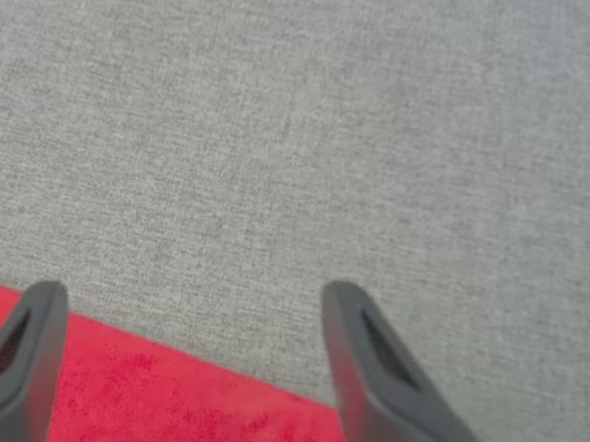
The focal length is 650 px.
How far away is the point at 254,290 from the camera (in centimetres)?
21.1

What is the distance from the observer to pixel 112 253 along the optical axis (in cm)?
21.0

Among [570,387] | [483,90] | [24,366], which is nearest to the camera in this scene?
[24,366]

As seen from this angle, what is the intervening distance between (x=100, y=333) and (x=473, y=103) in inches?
6.14

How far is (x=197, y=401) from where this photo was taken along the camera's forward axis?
7.48 inches

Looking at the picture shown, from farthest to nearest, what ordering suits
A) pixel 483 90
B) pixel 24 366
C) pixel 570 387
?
pixel 483 90 → pixel 570 387 → pixel 24 366

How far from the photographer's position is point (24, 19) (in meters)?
0.252

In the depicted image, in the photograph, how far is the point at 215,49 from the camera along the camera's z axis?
252 mm

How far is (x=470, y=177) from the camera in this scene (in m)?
0.237

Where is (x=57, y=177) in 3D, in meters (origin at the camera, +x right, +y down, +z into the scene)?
(-0.084, -0.016, 0.221)

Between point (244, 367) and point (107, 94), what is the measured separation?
0.375 ft

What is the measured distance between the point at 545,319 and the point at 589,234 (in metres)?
0.035

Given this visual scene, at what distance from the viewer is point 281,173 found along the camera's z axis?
23.0 centimetres

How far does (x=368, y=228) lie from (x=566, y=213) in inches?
2.63

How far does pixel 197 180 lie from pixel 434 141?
8.5 centimetres

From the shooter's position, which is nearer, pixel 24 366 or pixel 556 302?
pixel 24 366

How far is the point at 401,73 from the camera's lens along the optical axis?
10.02 inches

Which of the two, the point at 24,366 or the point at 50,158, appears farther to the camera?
the point at 50,158

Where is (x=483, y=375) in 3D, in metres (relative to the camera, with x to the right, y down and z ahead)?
(0.057, 0.048, 0.208)

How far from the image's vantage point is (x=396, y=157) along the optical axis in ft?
0.779

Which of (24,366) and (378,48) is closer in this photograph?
(24,366)

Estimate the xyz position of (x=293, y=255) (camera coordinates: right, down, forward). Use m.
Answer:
(-0.001, 0.011, 0.217)
